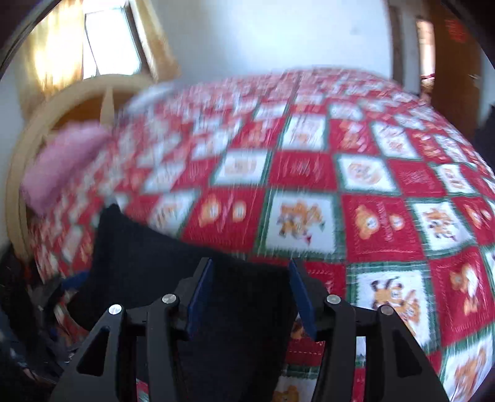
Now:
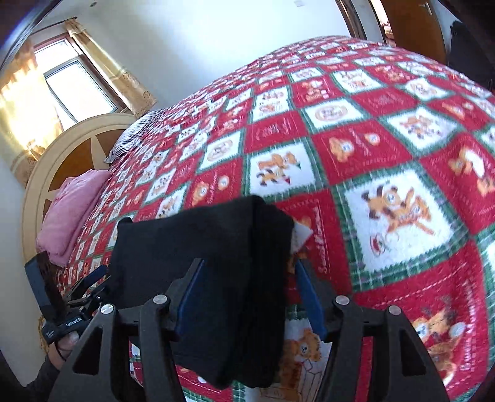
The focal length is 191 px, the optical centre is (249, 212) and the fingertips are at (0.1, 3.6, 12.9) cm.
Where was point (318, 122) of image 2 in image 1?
[349, 180]
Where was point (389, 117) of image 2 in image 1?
[416, 202]
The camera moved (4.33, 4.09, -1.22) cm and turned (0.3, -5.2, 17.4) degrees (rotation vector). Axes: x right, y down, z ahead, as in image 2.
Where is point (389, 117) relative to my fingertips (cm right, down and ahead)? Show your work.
In image 1: (416, 202)
Lens distortion: too large to triangulate
Depth: about 17.2 cm
Right of the camera: about 18.1 cm
Down from the camera: about -12.2 cm
From the fingertips = (right, down, depth) - fingertips = (18.1, -12.2, 17.2) - (0.1, 3.6, 12.9) = (18.0, -15.8, 4.3) cm
Would closing now pinch that exact spot? no
